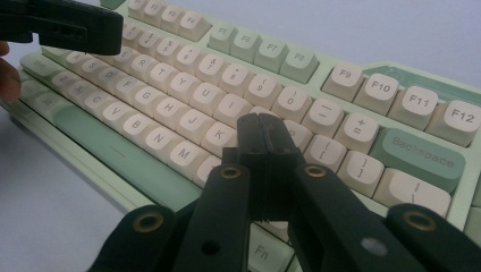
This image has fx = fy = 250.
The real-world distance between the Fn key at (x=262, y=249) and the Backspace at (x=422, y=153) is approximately 8.4 centimeters.
